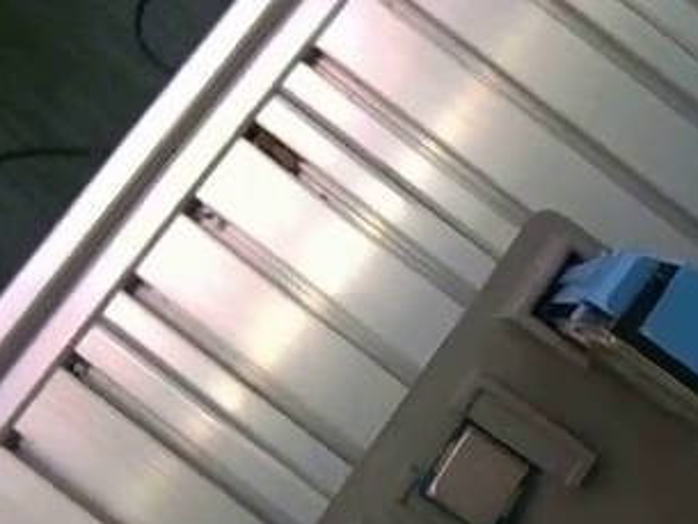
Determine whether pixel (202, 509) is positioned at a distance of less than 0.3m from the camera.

no

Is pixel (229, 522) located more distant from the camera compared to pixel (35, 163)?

no

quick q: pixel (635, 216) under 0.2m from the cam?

no

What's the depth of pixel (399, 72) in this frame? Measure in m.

approx. 0.382m

